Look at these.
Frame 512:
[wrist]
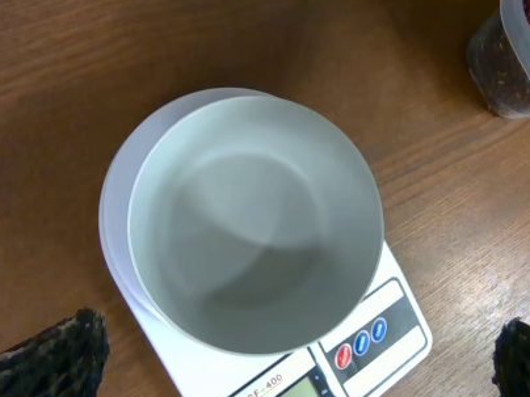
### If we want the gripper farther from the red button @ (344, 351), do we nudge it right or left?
left

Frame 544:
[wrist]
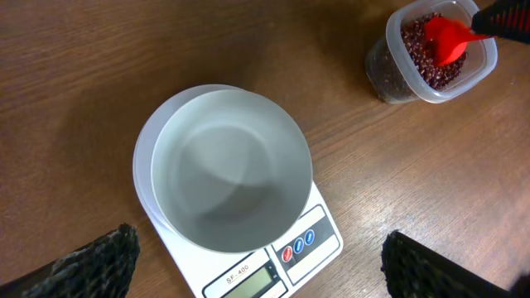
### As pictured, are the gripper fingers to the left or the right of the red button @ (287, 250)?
left

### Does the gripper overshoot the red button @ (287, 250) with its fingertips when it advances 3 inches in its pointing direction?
no

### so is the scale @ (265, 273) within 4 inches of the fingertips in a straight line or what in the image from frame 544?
no

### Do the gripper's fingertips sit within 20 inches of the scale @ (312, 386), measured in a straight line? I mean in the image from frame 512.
yes

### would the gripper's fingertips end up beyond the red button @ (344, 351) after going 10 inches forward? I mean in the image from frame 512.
yes

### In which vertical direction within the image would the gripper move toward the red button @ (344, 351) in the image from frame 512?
down

